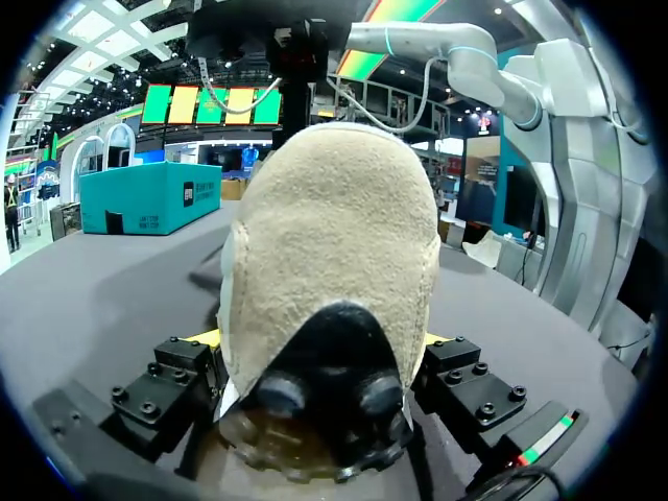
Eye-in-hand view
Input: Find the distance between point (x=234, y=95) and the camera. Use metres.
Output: Approximately 4.25 metres
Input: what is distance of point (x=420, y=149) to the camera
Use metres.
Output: Approximately 2.39 metres
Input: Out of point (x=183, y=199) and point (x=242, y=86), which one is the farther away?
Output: Point (x=242, y=86)
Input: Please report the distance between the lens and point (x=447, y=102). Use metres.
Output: Approximately 3.36 metres
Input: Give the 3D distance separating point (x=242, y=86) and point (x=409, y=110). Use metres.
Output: Approximately 4.62 metres
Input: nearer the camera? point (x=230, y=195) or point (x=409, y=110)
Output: Point (x=409, y=110)
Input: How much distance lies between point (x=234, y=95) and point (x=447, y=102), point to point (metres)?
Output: Approximately 5.03 metres
